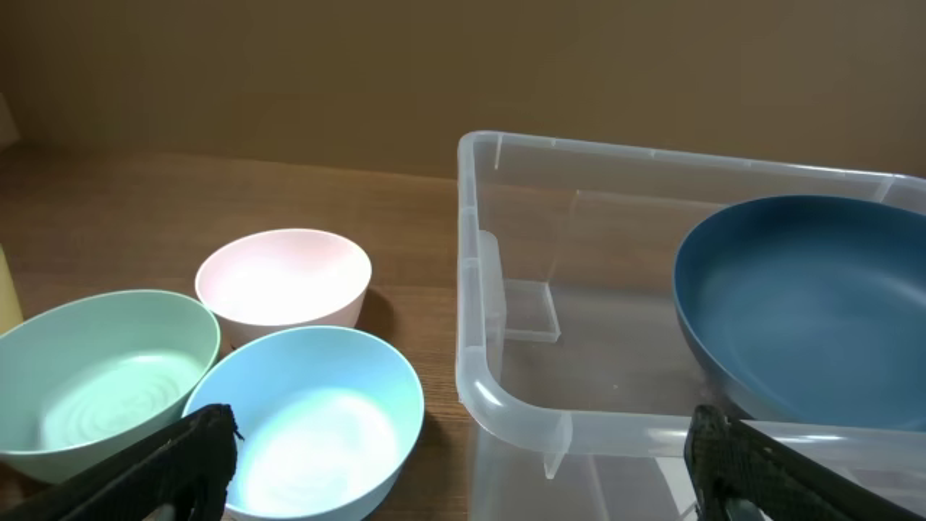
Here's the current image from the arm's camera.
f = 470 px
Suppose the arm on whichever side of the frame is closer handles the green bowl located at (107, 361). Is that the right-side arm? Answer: no
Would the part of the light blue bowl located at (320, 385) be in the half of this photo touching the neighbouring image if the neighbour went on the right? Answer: no
